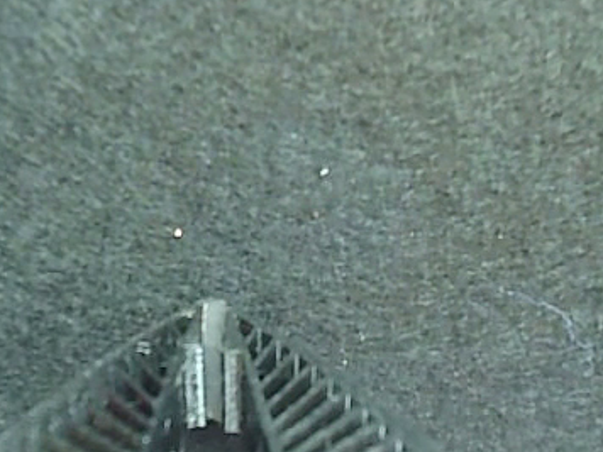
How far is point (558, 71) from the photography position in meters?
0.147

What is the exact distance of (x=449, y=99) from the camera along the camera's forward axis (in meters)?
0.146

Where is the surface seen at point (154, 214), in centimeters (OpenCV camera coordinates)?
(-2.8, -0.2, 14.7)

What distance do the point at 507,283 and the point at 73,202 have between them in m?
0.086

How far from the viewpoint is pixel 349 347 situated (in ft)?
0.495

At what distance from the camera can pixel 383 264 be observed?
0.489 feet

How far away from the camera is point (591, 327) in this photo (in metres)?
0.152

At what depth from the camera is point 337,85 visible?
0.145 meters

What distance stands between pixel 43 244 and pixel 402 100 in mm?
74

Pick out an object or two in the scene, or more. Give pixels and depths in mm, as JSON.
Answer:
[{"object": "dark grey felt table cover", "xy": [475, 144], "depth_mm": 147}]

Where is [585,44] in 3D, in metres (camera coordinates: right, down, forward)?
(0.054, -0.035, 0.146)

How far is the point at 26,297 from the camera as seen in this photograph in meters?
0.149

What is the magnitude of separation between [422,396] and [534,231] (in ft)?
0.129

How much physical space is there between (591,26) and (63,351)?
0.120 metres

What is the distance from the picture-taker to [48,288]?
149mm
